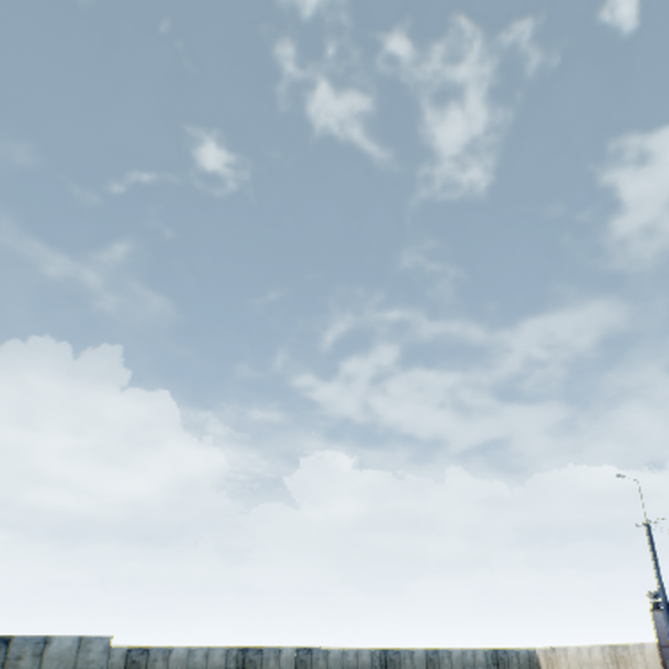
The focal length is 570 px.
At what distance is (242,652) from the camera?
36.0 meters

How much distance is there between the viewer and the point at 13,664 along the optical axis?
843 inches

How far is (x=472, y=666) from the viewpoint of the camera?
4248 cm

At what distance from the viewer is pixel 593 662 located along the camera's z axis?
133 feet

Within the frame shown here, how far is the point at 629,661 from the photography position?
38.0 metres
